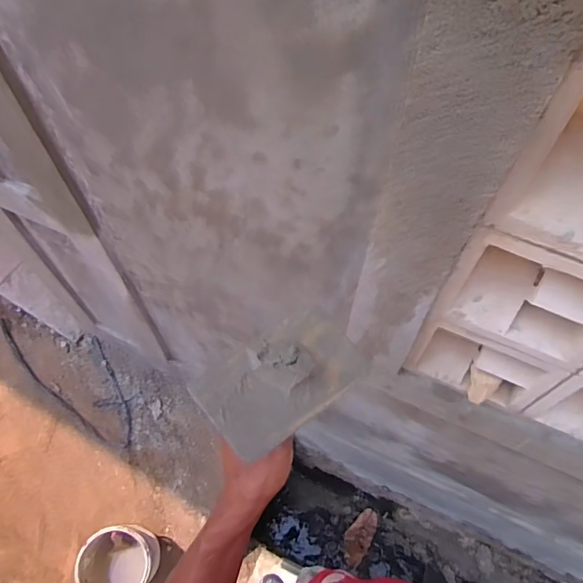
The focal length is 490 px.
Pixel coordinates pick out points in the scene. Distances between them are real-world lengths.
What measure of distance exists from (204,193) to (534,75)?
43.2cm

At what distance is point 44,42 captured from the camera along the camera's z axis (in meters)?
0.557

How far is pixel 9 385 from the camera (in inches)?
57.45

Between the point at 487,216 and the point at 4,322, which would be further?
the point at 4,322

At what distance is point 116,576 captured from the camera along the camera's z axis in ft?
4.090

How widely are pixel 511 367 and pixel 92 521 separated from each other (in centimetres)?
118.3

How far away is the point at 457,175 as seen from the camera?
17.21 inches

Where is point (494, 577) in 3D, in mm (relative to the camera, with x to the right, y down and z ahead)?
(684, 965, 1621)

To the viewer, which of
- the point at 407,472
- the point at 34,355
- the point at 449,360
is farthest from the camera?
the point at 34,355

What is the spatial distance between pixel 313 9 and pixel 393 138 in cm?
12.4

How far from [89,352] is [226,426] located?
51.01 inches

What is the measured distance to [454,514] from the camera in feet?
4.561

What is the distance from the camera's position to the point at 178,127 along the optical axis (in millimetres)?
581

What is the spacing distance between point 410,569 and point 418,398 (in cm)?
112.5

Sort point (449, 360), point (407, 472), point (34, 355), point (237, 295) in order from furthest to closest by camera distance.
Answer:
1. point (34, 355)
2. point (407, 472)
3. point (237, 295)
4. point (449, 360)

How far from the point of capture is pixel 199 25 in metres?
0.449

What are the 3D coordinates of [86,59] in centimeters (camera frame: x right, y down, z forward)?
(-22.5, -25.4, 55.0)

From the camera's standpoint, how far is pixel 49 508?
1.319m

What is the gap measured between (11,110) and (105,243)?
0.958ft

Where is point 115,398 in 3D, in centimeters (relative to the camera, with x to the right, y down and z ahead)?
(-52.8, 32.1, 147.6)

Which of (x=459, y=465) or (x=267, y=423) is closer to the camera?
(x=267, y=423)

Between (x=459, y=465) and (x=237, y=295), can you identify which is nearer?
(x=237, y=295)

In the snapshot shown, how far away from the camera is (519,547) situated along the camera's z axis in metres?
1.320
